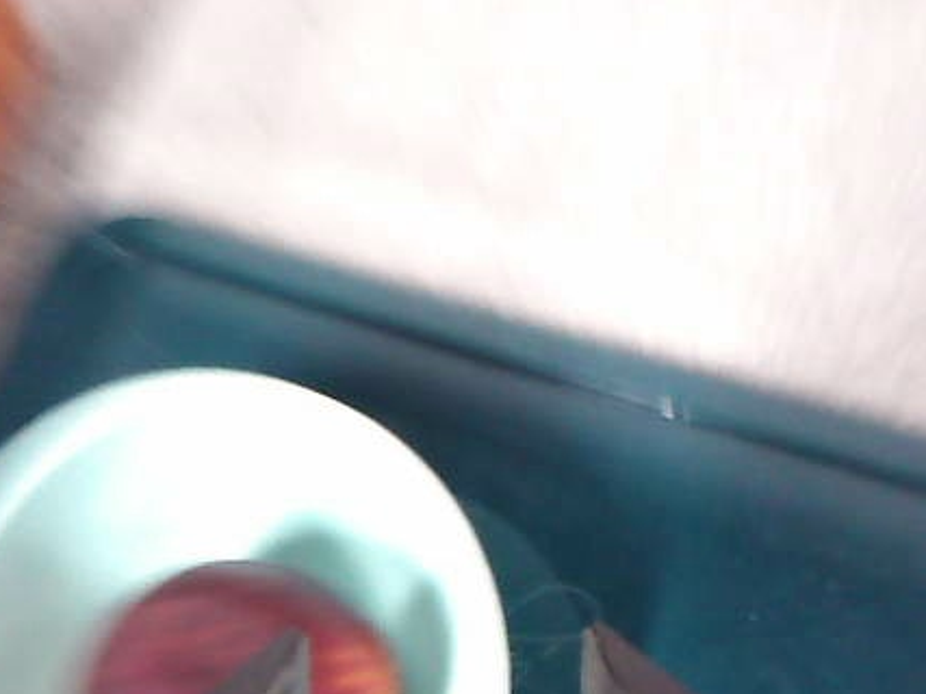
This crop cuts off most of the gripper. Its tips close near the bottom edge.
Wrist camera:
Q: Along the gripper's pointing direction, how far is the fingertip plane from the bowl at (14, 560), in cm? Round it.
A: 8 cm
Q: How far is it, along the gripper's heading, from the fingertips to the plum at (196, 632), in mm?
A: 58 mm
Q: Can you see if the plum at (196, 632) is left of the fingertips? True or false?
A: True
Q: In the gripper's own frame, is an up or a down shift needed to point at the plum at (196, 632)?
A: Down
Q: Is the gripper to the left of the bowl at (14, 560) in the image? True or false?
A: False
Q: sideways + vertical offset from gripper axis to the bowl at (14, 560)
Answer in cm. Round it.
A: 9 cm left, then 3 cm down
